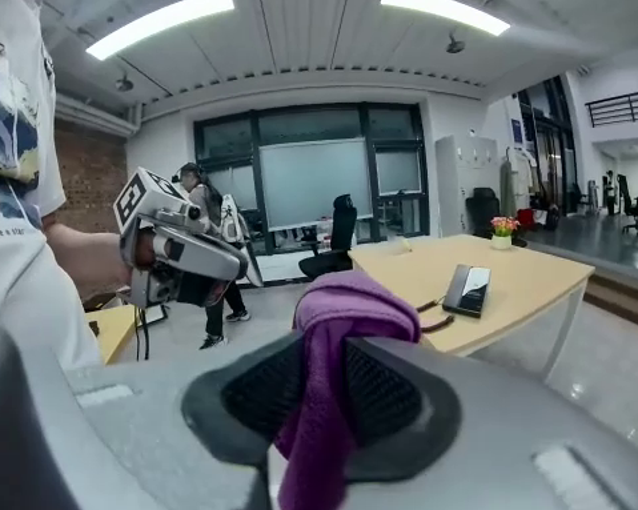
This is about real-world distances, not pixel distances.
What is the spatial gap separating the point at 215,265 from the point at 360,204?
290.2 centimetres

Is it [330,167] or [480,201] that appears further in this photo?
[330,167]

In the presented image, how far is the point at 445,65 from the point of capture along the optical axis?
176.3 centimetres

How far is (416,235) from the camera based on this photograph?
3.11 m

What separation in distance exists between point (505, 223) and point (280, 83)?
278.6cm

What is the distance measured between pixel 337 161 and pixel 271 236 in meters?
1.45

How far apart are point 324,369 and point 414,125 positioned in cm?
362.4

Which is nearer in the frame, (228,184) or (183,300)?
(183,300)

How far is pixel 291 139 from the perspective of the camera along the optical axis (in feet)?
8.65

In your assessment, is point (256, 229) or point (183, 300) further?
point (256, 229)

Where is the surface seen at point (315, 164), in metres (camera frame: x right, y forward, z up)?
(-0.061, 2.708, 1.287)

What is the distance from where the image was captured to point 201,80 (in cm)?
180.0

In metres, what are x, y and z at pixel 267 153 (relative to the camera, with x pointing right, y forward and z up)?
(-0.746, 2.619, 1.425)

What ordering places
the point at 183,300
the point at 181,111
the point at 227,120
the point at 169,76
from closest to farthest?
the point at 183,300, the point at 169,76, the point at 181,111, the point at 227,120

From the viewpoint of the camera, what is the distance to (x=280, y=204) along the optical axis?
279.9 centimetres

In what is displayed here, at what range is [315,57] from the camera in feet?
5.70

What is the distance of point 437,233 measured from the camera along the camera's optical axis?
274.5 centimetres

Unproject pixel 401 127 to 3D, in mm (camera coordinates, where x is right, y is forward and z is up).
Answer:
(1303, 2688, 1999)

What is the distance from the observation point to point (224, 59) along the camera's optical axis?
59.98 inches

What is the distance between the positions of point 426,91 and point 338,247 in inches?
104.72

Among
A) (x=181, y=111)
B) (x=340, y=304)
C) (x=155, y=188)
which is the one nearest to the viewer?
(x=340, y=304)

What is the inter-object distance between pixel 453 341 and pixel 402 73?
3.30 m

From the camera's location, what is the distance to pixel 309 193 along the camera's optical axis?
110.07 inches
